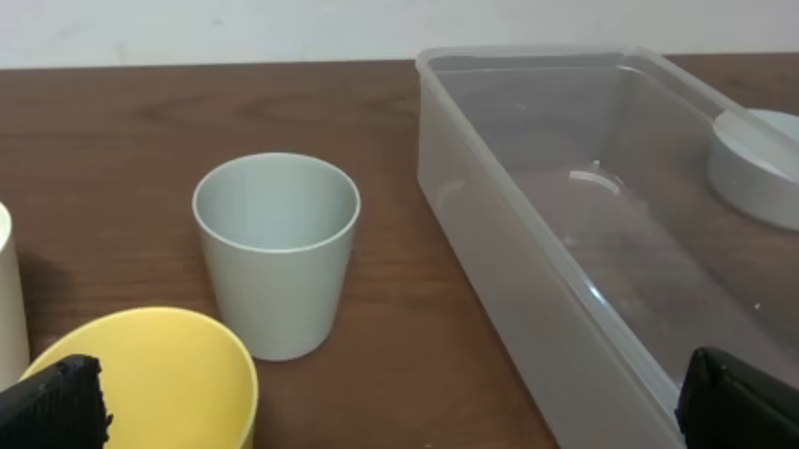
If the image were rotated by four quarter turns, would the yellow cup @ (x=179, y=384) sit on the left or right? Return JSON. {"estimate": "left"}
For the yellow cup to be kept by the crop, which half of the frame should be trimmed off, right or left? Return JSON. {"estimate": "right"}
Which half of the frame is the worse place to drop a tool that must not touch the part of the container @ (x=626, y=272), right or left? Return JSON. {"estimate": "right"}
